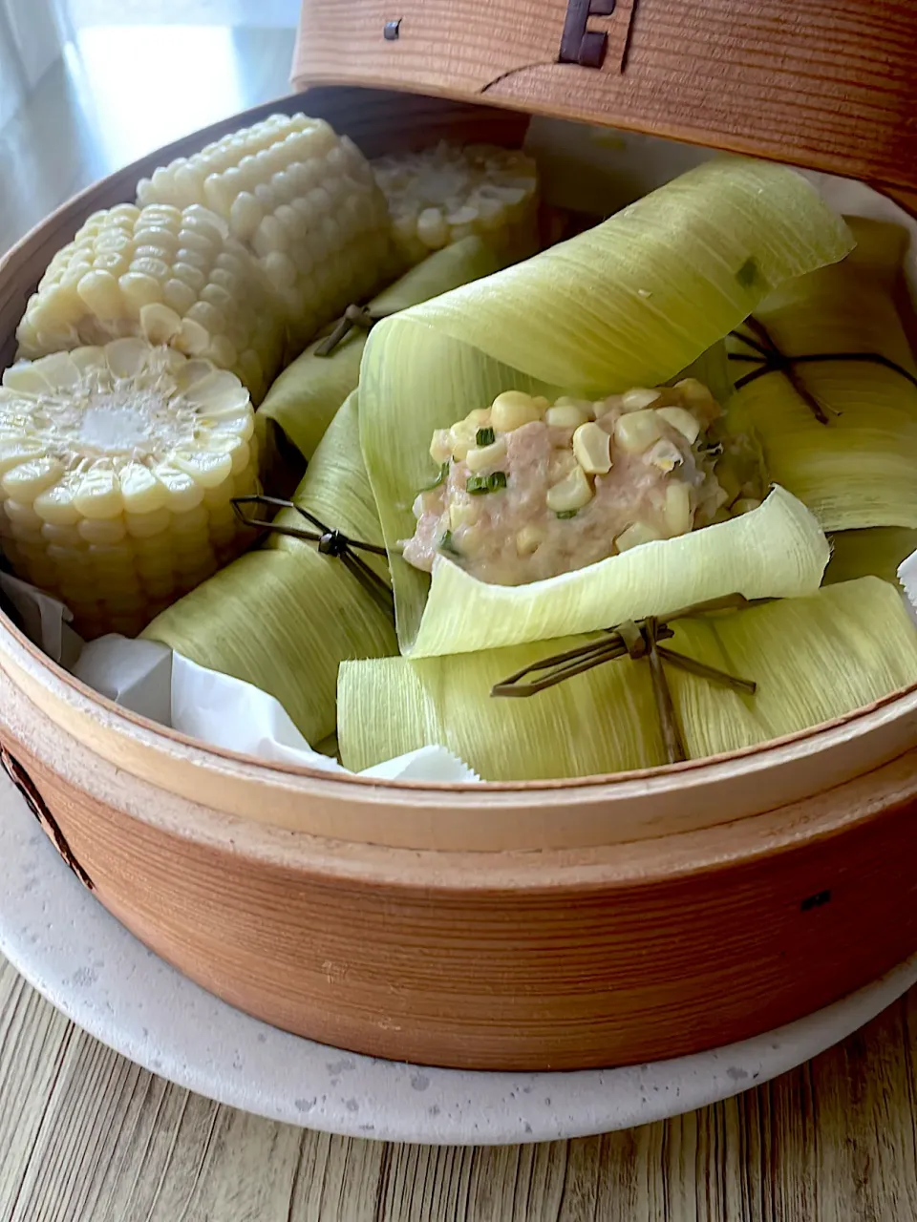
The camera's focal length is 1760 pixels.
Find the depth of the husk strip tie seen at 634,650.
around 13.1 inches
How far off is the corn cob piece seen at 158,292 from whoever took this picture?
around 15.4 inches
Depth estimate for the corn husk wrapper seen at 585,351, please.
around 14.4 inches
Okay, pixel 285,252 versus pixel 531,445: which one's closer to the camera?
pixel 531,445
